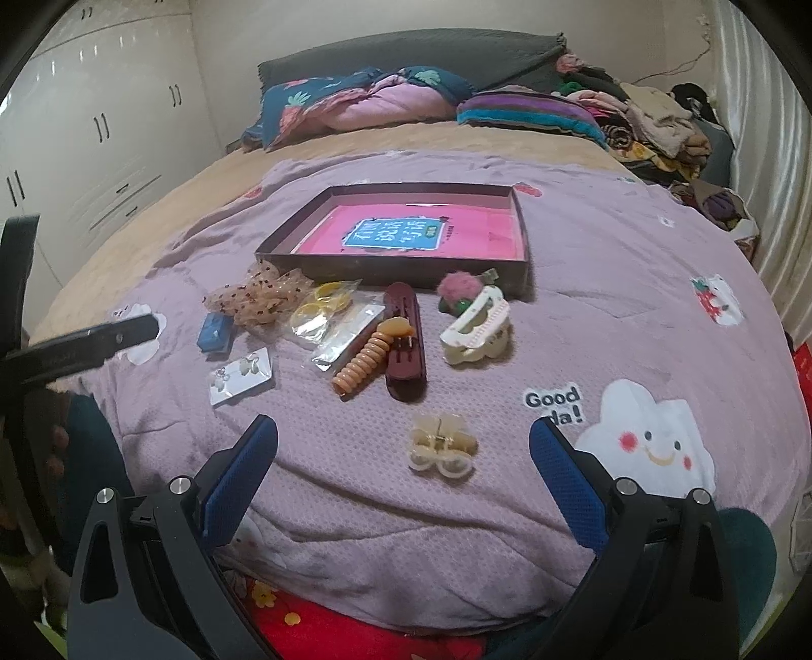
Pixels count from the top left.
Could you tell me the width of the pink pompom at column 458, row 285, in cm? 3.4
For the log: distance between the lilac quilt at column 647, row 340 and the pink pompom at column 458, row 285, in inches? 7.7
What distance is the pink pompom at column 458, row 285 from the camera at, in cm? 26.7
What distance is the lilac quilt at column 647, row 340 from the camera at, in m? 0.229
